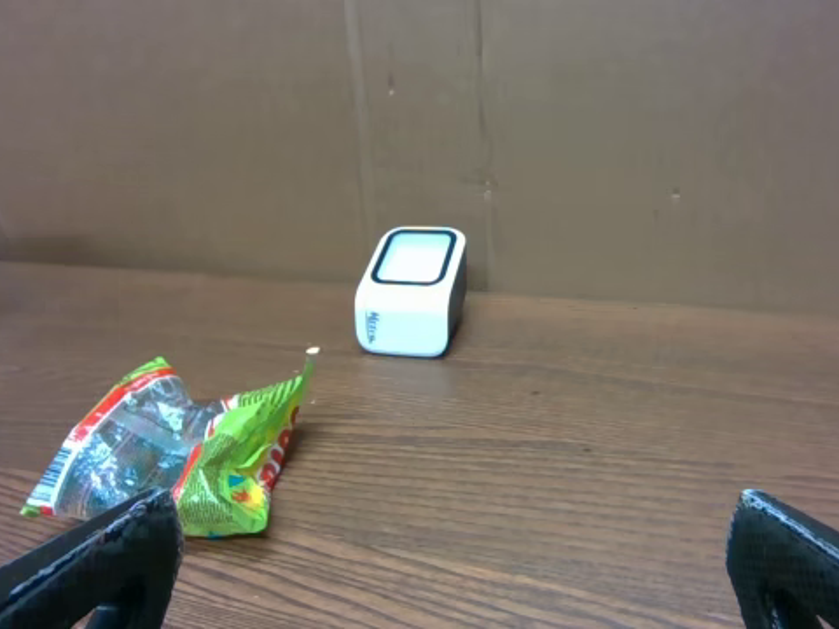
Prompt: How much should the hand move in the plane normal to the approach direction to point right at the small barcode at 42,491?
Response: Aligning the claw with the small barcode at 42,491 in the gripper's frame takes 0.240 m to the left and 0.161 m down.

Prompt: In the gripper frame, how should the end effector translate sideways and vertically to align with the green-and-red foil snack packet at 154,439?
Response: In the end effector's frame, pointing the fingers straight at the green-and-red foil snack packet at 154,439 calls for a shift of 0.195 m to the left and 0.157 m down.

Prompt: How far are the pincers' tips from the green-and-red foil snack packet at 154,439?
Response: Measured from the fingertips, the green-and-red foil snack packet at 154,439 is 0.338 m away.

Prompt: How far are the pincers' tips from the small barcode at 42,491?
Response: Measured from the fingertips, the small barcode at 42,491 is 0.341 m away.

